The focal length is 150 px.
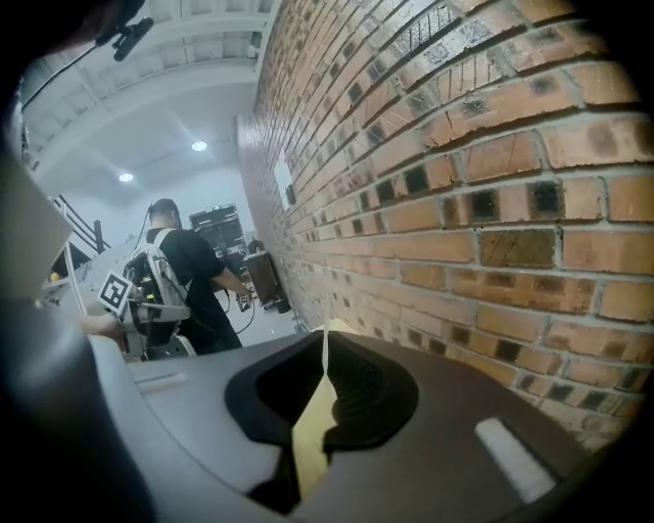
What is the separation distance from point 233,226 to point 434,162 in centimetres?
602.0

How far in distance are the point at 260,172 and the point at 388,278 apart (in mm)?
1666

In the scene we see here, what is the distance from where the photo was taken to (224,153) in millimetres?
3968

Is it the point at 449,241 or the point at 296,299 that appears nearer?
the point at 449,241

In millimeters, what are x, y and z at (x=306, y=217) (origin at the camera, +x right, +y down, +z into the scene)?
(-104, -193, 721)

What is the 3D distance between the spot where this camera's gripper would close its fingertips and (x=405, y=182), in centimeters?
28.5

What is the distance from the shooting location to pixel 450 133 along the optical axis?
152 millimetres

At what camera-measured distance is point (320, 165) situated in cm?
47.5

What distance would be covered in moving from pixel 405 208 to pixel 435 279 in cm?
14.9

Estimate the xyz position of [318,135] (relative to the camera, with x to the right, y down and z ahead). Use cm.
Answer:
(-3.0, -39.1, 42.0)

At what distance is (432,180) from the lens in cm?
20.8

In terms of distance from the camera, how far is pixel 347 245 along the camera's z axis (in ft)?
1.623

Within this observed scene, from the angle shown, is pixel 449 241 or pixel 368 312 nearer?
pixel 449 241

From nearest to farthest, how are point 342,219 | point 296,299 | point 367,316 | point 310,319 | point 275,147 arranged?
1. point 342,219
2. point 367,316
3. point 275,147
4. point 310,319
5. point 296,299

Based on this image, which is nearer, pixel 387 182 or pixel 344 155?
pixel 387 182

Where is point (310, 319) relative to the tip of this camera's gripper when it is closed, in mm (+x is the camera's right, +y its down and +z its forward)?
(-169, 568, 1368)

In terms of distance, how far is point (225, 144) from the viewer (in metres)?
3.857

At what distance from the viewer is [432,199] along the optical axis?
0.221 metres

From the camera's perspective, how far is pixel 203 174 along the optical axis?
3.895 meters

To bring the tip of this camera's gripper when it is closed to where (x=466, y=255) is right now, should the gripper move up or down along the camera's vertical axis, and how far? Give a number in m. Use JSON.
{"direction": "up", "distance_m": 0.055}

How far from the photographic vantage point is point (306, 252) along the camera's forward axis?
2.959 ft

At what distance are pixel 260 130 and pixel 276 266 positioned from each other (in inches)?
75.35

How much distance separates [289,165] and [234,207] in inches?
209.24

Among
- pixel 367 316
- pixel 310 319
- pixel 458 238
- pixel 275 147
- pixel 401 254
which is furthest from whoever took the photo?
pixel 310 319

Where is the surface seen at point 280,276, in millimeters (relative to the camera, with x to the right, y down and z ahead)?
(-772, 312, 2448)

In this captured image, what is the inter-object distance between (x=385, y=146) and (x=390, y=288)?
1.075 feet

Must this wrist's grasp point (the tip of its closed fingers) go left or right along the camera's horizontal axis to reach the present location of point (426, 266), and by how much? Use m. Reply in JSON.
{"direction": "right", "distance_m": 0.200}
